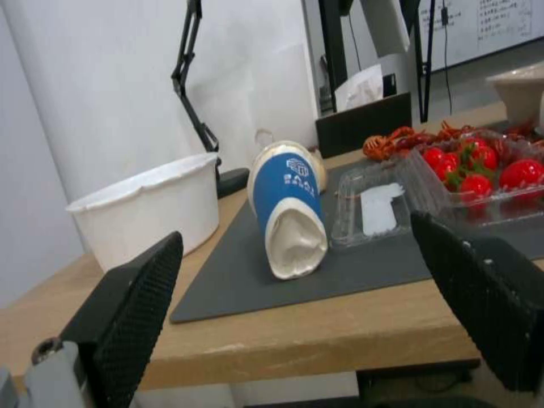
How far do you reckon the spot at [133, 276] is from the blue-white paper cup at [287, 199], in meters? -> 0.18
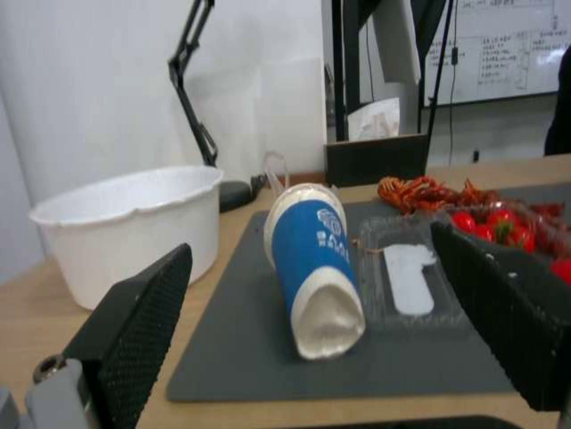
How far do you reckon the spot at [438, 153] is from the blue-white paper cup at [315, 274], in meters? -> 2.92
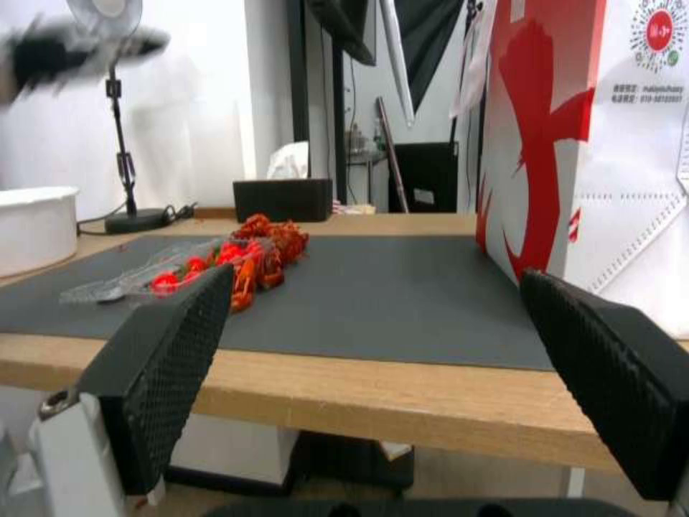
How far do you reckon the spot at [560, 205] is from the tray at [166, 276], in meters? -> 0.44
